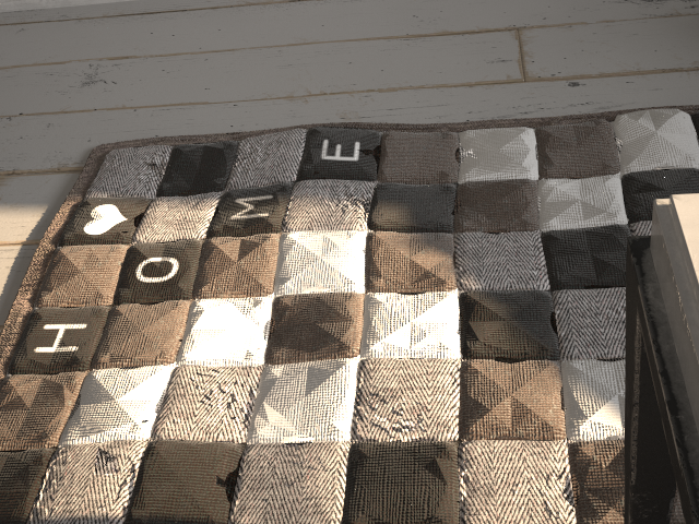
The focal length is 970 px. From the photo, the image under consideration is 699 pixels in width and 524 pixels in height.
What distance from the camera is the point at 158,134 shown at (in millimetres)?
1476

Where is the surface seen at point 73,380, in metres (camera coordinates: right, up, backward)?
(-0.31, -0.13, -1.11)

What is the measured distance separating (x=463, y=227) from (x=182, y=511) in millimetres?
481

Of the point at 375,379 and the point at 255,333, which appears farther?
the point at 255,333

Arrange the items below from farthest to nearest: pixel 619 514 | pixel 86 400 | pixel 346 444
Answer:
pixel 86 400 > pixel 346 444 > pixel 619 514

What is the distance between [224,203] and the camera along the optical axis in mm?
1300

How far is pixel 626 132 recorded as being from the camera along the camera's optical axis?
1304 millimetres

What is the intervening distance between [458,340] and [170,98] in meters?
0.72

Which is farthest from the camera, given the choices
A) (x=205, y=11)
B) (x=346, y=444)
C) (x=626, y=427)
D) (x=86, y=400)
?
(x=205, y=11)

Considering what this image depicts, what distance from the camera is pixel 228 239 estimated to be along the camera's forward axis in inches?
48.9

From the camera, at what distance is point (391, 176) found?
1302mm

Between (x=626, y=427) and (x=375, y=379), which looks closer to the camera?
(x=626, y=427)

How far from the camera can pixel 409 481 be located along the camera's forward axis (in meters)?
0.96

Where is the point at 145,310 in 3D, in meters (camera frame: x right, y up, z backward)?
(-0.24, -0.06, -1.17)

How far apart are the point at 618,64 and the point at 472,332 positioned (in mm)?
599

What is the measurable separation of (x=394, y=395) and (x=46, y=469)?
0.37 m

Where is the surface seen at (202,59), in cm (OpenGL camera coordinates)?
(-25, 35, -163)

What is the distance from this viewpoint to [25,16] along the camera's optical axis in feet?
6.02

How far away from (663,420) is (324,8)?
4.49 feet

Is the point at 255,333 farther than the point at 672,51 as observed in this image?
No

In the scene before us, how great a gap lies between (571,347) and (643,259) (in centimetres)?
56

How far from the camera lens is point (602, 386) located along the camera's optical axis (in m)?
1.01

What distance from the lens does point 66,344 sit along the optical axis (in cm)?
115
